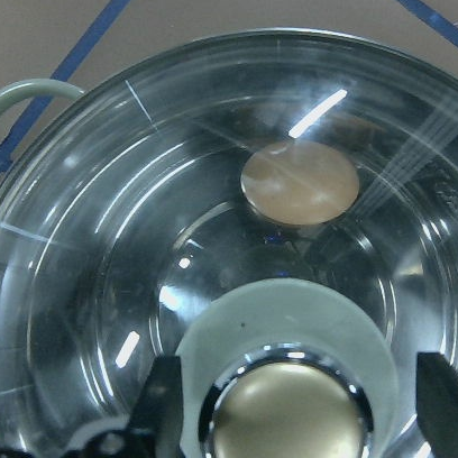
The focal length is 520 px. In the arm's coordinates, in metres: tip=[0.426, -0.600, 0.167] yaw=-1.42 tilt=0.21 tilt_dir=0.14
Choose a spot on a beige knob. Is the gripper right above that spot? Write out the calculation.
Beige knob: at (286, 410)
Spot straight below the gripper: (296, 376)
Error right in the image ≈ -0.004 m
Error up in the image ≈ -0.001 m
Image right, in the arm's axes = (cos(yaw), sin(yaw)) = (cos(-1.42), sin(-1.42)) = (0.150, -0.989)
Image up, in the arm's axes = (-sin(yaw), cos(yaw)) = (0.989, 0.150)
Move = error right * image right + error up * image up = -0.004 * (0.150, -0.989) + (-0.001) * (0.989, 0.150) = (-0.002, 0.004) m
Target = tip + move = (0.426, -0.600) + (-0.002, 0.004) = (0.424, -0.596) m
Length of the move = sqrt((-0.002)^2 + 0.004^2) = 0.004 m
Lined up (within 0.02 m)? 0.004 < 0.02, so yes
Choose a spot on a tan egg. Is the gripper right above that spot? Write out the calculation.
Tan egg: at (299, 182)
Spot straight below the gripper: (296, 376)
Error right in the image ≈ 0.009 m
Error up in the image ≈ 0.070 m
Image right, in the arm's axes = (cos(yaw), sin(yaw)) = (cos(-1.42), sin(-1.42)) = (0.150, -0.989)
Image up, in the arm's axes = (-sin(yaw), cos(yaw)) = (0.989, 0.150)
Move = error right * image right + error up * image up = 0.009 * (0.150, -0.989) + 0.070 * (0.989, 0.150) = (0.071, 0.002) m
Target = tip + move = (0.426, -0.600) + (0.071, 0.002) = (0.497, -0.598) m
Length of the move = sqrt(0.071^2 + 0.002^2) = 0.071 m
Lined up (within 0.02 m)? 0.071 >= 0.02, so no
